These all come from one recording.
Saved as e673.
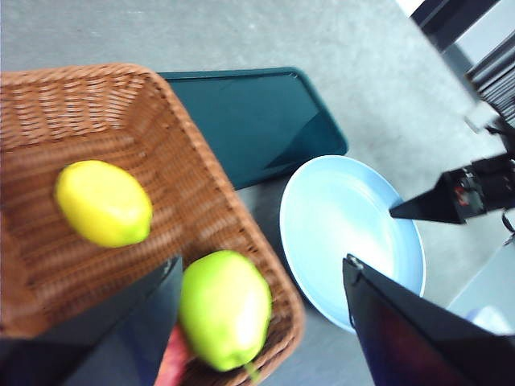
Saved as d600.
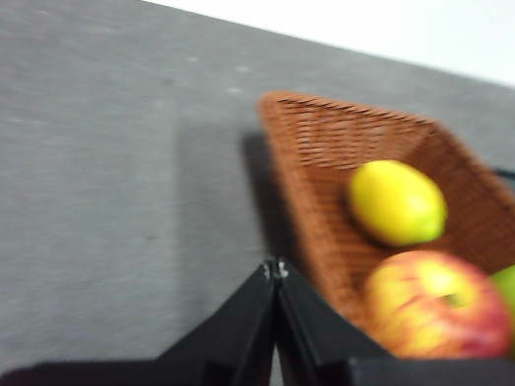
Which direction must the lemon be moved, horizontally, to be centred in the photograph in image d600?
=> Left.
